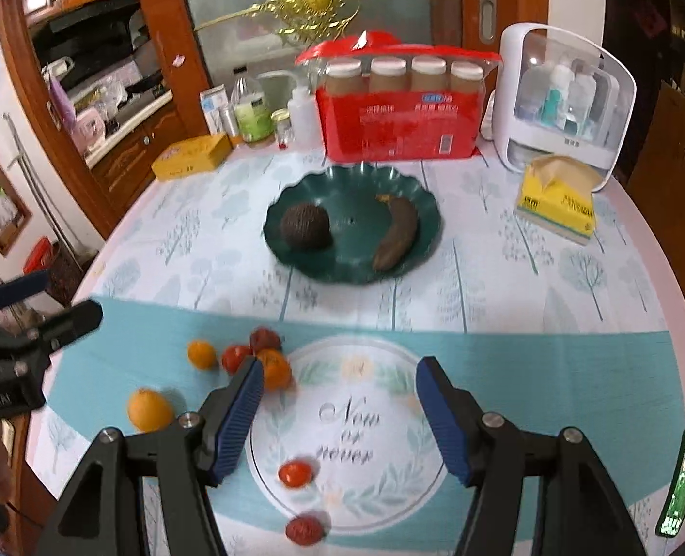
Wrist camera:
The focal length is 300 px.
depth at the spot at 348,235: 39.2 centimetres
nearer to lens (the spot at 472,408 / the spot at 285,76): the spot at 472,408
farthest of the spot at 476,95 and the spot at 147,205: the spot at 147,205
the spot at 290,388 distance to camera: 28.2 centimetres
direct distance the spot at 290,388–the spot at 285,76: 57.2 centimetres
